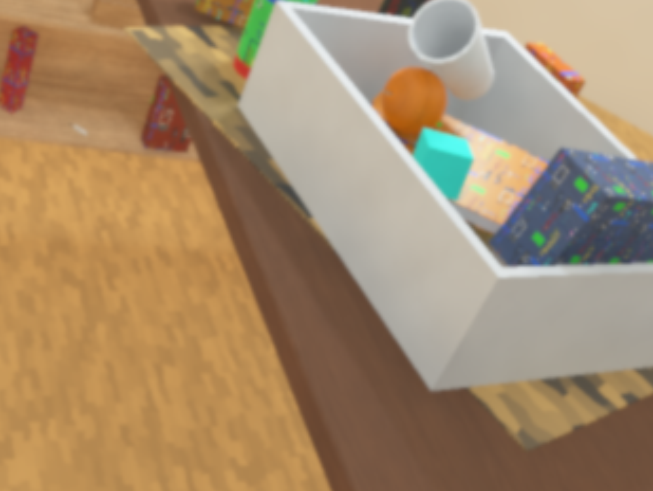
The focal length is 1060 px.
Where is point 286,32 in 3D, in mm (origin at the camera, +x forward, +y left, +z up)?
(1006, 38, 201)

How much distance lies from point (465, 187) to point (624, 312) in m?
0.206

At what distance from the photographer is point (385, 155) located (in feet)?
2.884

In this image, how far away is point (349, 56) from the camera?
1.094m

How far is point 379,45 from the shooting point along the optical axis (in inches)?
43.41

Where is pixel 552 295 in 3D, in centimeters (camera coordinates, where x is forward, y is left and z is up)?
(81.7, -17.5, -3.8)

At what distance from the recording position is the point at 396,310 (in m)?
0.868

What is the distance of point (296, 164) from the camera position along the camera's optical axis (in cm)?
99.3

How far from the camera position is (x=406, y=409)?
2.644ft

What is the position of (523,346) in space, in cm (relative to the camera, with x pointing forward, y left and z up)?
(84.9, -15.8, -8.1)

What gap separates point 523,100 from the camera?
115.3cm

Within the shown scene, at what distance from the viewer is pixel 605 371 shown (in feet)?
3.098

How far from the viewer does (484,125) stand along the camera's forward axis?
1.203m
